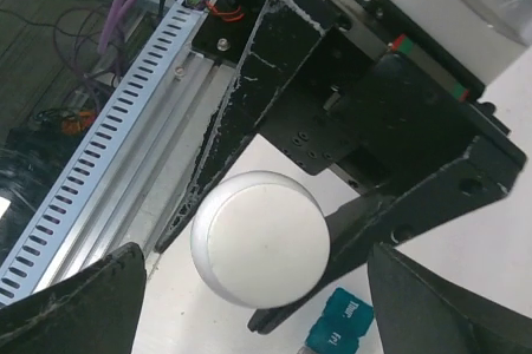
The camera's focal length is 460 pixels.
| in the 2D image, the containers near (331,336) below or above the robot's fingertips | below |
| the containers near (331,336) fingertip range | 25.4 centimetres |
